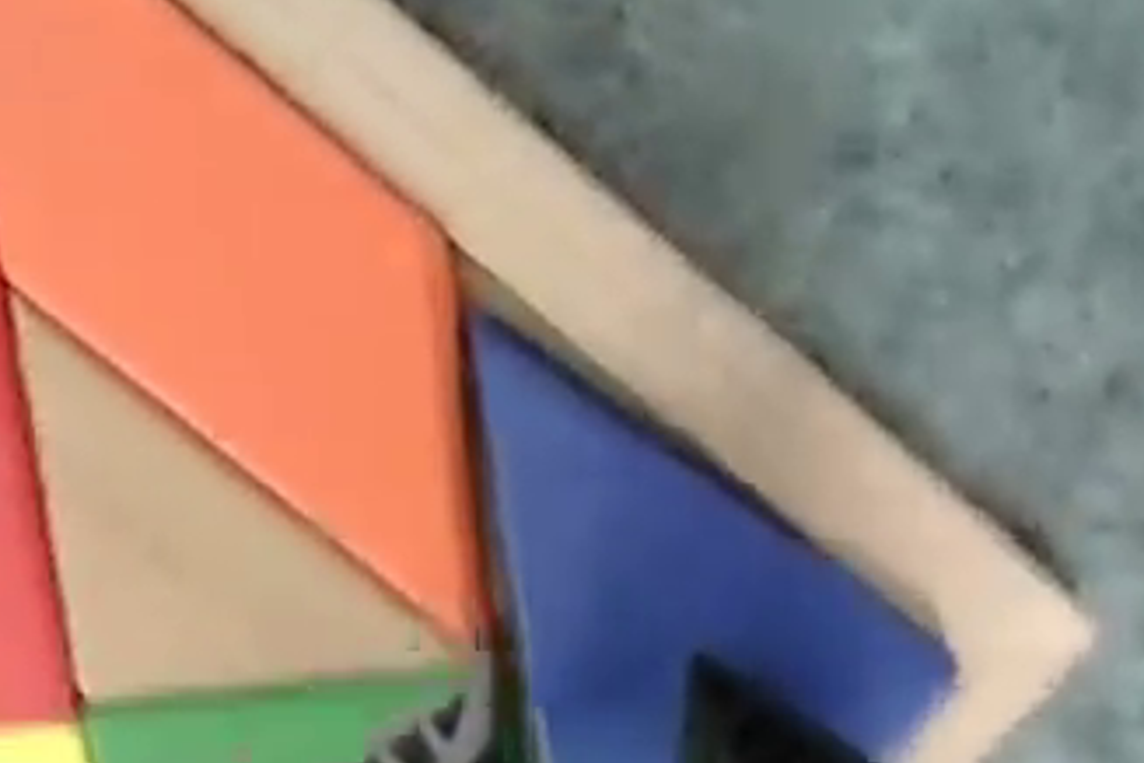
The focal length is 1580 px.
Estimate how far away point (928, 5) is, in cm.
10.9
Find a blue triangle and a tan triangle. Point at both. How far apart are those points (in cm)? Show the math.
Blue triangle: at (648, 561), depth ~ 11.9 cm
Tan triangle: at (197, 586), depth ~ 12.1 cm
Offset across the image ~ 3.4 cm
Depth offset = 12.1 - 11.9 = 0.2 cm
Distance = sqrt(offset across the image**2 + depth offset**2) = sqrt(3.4**2 + 0.2**2) = 3.4 cm
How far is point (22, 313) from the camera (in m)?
0.113
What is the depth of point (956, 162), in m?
0.113
